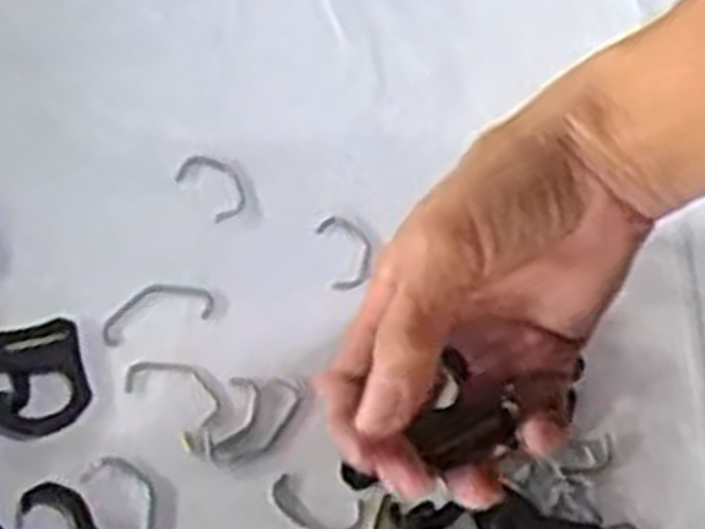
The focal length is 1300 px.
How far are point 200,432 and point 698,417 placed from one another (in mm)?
180

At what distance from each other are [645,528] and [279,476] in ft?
0.43

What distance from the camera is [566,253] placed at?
391mm

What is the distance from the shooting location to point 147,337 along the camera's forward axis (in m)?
0.50

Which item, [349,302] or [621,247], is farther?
[349,302]

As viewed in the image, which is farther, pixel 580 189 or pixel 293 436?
pixel 293 436

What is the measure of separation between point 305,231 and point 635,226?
16.1cm

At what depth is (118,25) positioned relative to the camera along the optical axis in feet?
1.89

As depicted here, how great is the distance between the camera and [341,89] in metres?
0.55

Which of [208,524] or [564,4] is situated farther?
[564,4]

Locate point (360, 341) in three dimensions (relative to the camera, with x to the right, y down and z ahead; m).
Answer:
(0.003, 0.024, 0.406)

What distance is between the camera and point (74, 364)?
0.50 m

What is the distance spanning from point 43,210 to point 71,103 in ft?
0.17

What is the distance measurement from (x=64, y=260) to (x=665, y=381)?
0.24 metres

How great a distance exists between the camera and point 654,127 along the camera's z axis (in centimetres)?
36.7

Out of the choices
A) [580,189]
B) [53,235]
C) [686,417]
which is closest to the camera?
[580,189]

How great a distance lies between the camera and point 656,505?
0.45 metres

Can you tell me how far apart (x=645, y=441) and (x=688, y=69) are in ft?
0.51

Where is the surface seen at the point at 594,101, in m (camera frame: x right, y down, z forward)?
(0.070, -0.047, 0.373)

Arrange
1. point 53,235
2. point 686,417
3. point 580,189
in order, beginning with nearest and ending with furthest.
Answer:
1. point 580,189
2. point 686,417
3. point 53,235

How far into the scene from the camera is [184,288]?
0.51 metres

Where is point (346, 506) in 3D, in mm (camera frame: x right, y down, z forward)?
(-2, 85, 458)

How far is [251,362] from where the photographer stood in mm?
490
